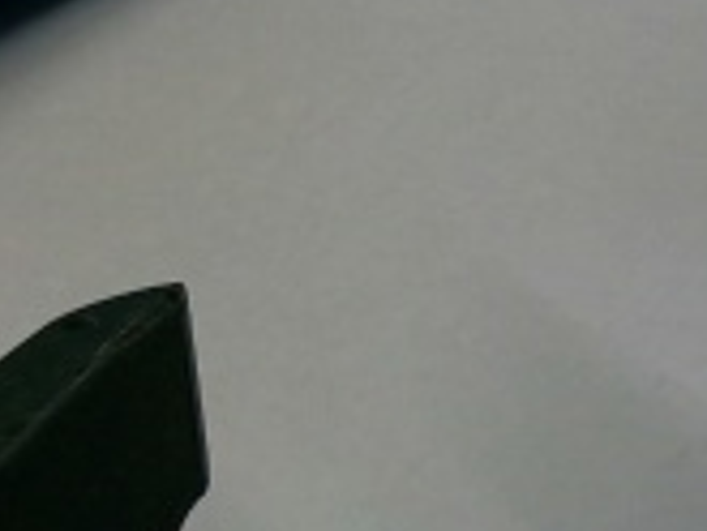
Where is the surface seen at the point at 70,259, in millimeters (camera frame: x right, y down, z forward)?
(-55, -1, 206)

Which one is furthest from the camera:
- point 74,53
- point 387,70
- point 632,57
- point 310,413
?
point 74,53

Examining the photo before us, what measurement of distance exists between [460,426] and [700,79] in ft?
0.270

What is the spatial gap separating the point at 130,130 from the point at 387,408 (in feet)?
0.341

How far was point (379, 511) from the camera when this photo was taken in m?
0.145

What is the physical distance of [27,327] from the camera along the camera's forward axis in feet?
0.649

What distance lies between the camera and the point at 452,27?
20.6 cm

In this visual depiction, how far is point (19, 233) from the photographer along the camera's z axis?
0.711 feet

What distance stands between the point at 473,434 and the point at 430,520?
0.048 feet

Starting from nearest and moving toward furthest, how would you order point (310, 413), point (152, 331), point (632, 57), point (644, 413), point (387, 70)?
point (152, 331) → point (644, 413) → point (310, 413) → point (632, 57) → point (387, 70)

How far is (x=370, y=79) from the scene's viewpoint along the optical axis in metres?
0.205

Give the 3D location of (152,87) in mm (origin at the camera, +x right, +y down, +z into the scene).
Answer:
(-45, -42, 232)

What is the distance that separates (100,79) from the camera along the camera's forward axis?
24.2cm

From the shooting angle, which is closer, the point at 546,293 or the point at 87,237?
the point at 546,293

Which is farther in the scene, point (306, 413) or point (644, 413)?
point (306, 413)

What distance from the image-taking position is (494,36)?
20.0 centimetres

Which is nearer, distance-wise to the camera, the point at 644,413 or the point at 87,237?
the point at 644,413

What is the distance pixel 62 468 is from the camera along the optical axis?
0.246 feet

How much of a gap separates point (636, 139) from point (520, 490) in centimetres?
7.1

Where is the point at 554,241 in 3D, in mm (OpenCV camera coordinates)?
(36, -4, 161)

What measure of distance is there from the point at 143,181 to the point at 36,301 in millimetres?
32

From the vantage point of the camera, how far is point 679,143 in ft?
0.538

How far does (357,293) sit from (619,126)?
0.191 ft
